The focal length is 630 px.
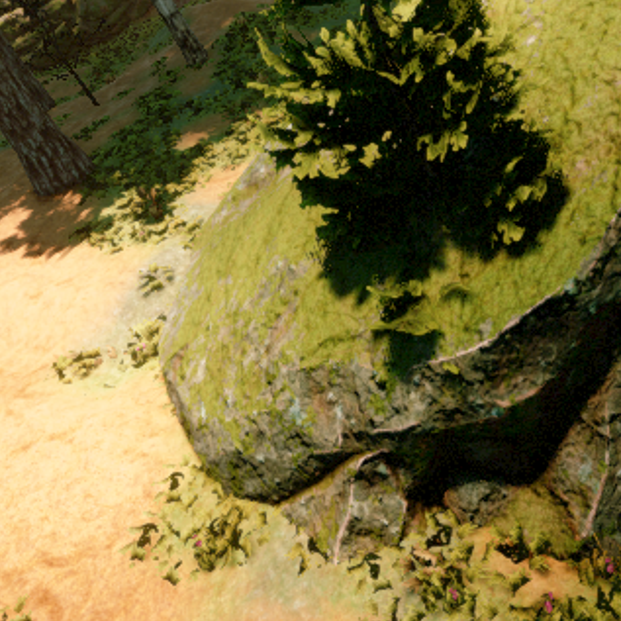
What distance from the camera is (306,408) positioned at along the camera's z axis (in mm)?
7512

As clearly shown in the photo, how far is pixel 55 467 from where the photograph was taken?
10.6 meters

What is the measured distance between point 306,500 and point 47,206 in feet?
40.8

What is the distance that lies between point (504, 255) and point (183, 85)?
54.6 feet

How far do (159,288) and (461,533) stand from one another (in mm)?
7931

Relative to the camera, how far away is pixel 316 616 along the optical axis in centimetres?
724

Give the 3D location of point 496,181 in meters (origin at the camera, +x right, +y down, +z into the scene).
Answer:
(1.88, -1.30, 5.99)

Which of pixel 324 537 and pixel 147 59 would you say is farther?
pixel 147 59

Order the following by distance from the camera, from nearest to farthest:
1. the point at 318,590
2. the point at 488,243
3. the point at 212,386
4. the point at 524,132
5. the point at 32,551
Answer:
the point at 524,132 → the point at 488,243 → the point at 318,590 → the point at 212,386 → the point at 32,551

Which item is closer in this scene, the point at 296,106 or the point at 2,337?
the point at 296,106

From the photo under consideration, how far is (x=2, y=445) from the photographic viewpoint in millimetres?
11343

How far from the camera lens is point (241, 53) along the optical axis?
785 inches

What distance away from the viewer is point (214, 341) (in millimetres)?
9308

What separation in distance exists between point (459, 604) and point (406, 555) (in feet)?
2.72

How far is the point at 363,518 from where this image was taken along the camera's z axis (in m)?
7.38

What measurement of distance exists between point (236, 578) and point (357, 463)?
2.21 metres

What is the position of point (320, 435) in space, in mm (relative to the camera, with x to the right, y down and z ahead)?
(178, 1434, 7468)

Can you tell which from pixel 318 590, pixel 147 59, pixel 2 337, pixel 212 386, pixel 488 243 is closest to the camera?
pixel 488 243

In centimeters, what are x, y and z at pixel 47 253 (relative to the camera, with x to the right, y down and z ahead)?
(-576, -136, 1548)

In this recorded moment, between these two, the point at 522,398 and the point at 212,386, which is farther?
the point at 212,386

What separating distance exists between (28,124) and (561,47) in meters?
14.3

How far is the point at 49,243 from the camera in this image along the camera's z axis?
51.9ft

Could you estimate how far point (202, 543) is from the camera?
8438 millimetres
